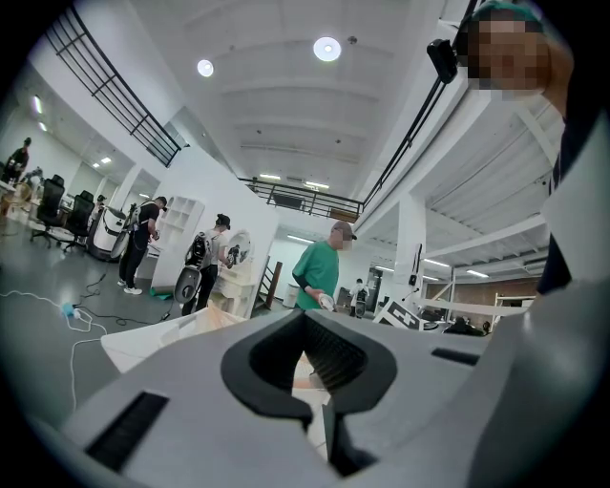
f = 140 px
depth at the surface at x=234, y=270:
2.26 metres
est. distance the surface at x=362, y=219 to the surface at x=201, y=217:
3.54 metres
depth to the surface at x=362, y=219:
3.29 metres
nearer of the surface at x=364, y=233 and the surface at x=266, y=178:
The surface at x=364, y=233
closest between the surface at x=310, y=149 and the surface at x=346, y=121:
The surface at x=346, y=121
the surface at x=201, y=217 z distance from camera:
2.52 metres
